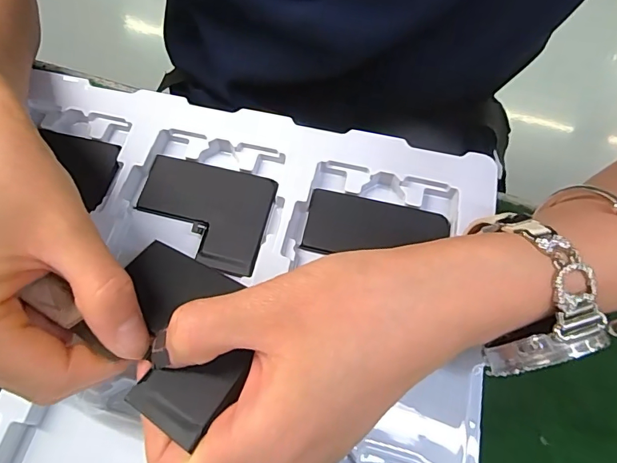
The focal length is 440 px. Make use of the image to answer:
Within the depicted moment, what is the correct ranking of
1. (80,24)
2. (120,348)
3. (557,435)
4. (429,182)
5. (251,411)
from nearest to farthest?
(251,411)
(120,348)
(557,435)
(429,182)
(80,24)

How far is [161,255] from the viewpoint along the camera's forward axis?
208 millimetres

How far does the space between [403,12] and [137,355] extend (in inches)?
7.74

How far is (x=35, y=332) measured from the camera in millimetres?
154

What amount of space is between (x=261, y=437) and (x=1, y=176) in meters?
0.128

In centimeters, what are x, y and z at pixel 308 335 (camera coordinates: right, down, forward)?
(-0.1, 3.2, 14.5)

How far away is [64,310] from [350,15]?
0.194 meters

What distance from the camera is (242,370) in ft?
0.542

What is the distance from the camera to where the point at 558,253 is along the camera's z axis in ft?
0.545

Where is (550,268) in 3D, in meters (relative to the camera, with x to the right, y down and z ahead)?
(0.085, 0.012, 0.164)

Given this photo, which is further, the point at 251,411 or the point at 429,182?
the point at 429,182

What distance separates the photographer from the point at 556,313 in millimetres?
165

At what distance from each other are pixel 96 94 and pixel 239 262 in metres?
0.149

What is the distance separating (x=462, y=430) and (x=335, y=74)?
0.199 m

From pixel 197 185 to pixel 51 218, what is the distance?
0.351ft

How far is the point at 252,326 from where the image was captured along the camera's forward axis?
0.148 meters

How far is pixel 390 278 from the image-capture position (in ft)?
0.495

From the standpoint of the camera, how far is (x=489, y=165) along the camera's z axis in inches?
10.04

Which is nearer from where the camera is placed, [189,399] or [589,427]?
[189,399]

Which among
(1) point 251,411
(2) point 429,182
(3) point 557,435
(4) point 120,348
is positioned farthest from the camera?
(2) point 429,182

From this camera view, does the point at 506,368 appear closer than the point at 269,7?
Yes

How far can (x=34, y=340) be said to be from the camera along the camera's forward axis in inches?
6.01

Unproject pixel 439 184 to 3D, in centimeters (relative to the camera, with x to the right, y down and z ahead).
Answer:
(7.3, -2.7, 25.4)
